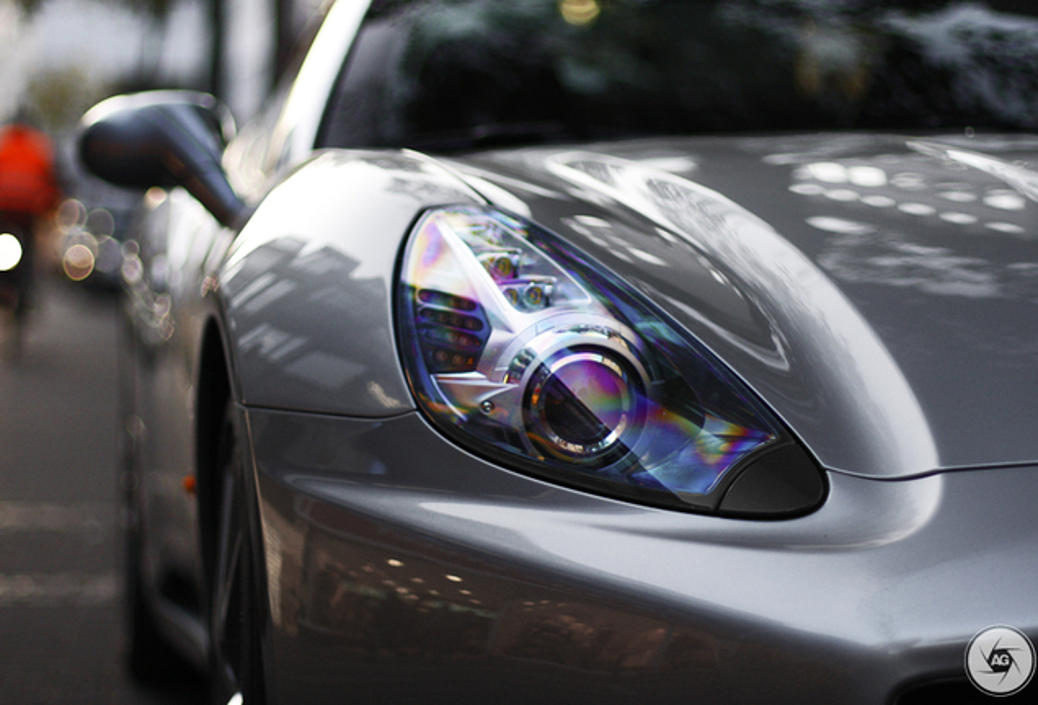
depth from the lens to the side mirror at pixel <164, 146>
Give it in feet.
10 feet
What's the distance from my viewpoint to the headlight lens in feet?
7 feet
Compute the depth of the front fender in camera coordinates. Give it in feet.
7 feet
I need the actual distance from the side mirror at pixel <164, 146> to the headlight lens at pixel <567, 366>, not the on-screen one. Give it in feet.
4 feet
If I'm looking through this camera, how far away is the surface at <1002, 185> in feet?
8 feet
